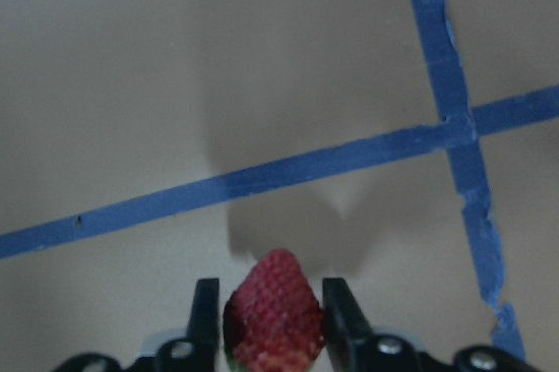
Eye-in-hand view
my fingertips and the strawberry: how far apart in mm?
26
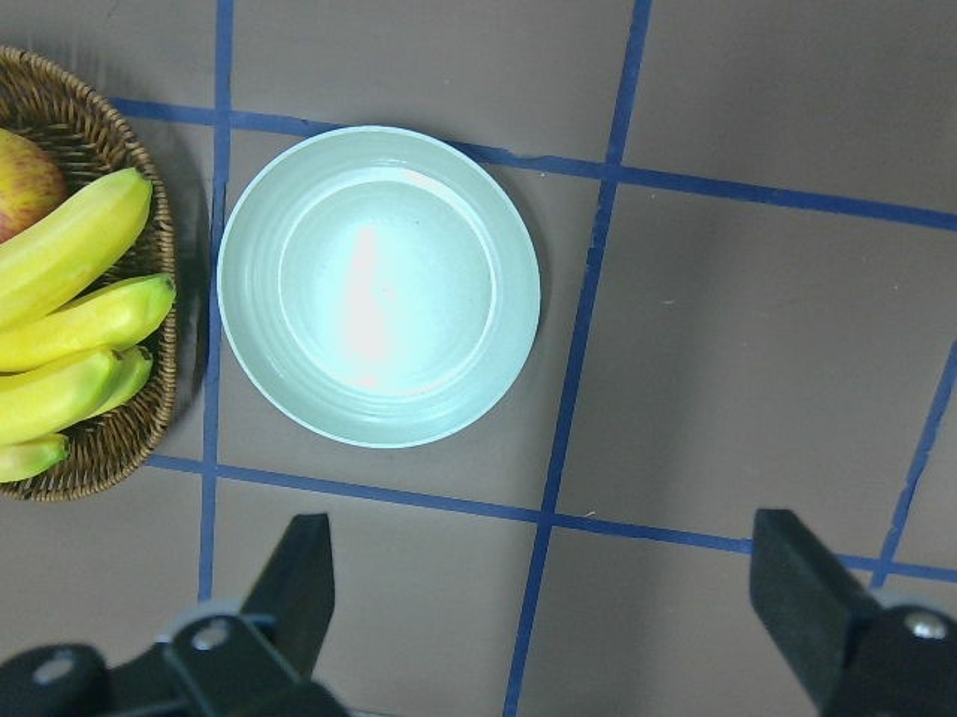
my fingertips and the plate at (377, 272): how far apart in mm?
307
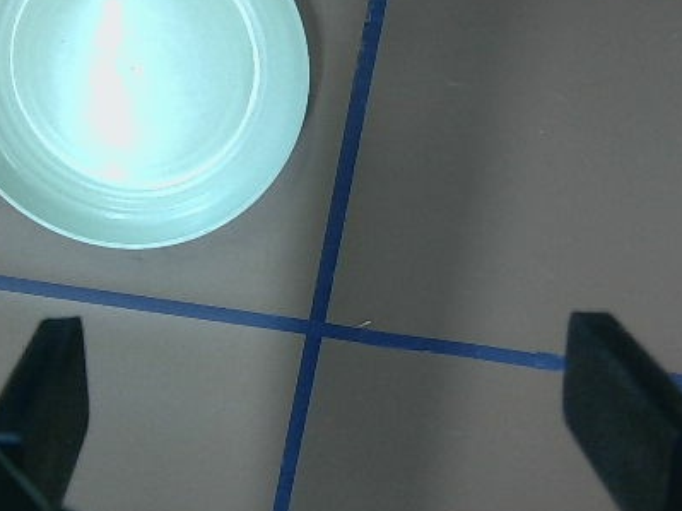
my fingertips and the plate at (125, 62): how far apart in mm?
309
